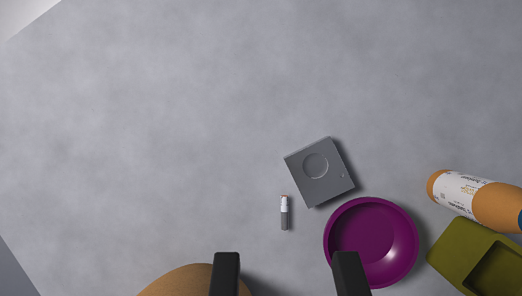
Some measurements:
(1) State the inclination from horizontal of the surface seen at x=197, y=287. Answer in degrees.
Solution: 88
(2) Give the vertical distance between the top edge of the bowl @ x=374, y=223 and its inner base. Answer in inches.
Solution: 1.0
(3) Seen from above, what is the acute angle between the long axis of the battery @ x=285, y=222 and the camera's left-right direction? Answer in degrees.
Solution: 89
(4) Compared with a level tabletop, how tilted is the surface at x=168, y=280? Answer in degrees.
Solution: 85
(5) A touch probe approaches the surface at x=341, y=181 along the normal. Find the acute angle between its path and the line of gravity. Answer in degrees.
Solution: 0
